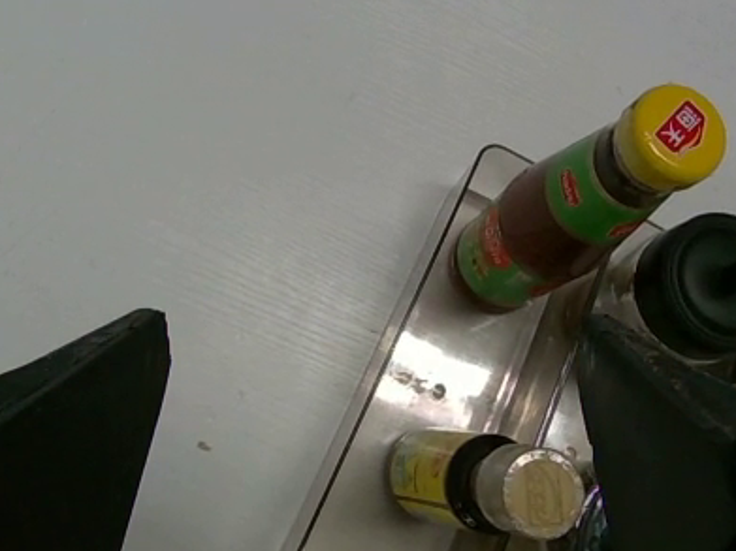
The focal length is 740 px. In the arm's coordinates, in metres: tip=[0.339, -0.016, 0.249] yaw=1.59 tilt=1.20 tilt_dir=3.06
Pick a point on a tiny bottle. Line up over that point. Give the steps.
Tiny bottle: at (462, 480)
Going straight down, the gripper lands at: (274, 415)
Error right in the picture ≈ 0.060 m
Error up in the picture ≈ -0.030 m
Picture right, in the arm's axes = (cos(yaw), sin(yaw)) = (cos(1.59), sin(1.59)) = (-0.019, 1.000)
Picture up, in the arm's axes = (-sin(yaw), cos(yaw)) = (-1.000, -0.019)
Move = error right · picture right + error up · picture up = 0.060 · (-0.019, 1.000) + (-0.030) · (-1.000, -0.019) = (0.029, 0.061) m
New position = tip + move = (0.339, -0.016) + (0.029, 0.061) = (0.368, 0.045) m
Distance to move = √(0.029² + 0.061²) = 0.068 m
Lined up before the move (within 0.02 m)? 0.068 ≥ 0.02, so no
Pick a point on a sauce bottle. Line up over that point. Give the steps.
Sauce bottle: at (580, 200)
Going straight down, the gripper lands at: (274, 415)
Error right in the picture ≈ 0.095 m
Error up in the picture ≈ 0.067 m
Picture right, in the arm's axes = (cos(yaw), sin(yaw)) = (cos(1.59), sin(1.59)) = (-0.019, 1.000)
Picture up, in the arm's axes = (-sin(yaw), cos(yaw)) = (-1.000, -0.019)
Move = error right · picture right + error up · picture up = 0.095 · (-0.019, 1.000) + 0.067 · (-1.000, -0.019) = (-0.069, 0.094) m
New position = tip + move = (0.339, -0.016) + (-0.069, 0.094) = (0.270, 0.078) m
Distance to move = √((-0.069)² + 0.094²) = 0.117 m
Lined up before the move (within 0.02 m)? 0.117 ≥ 0.02, so no
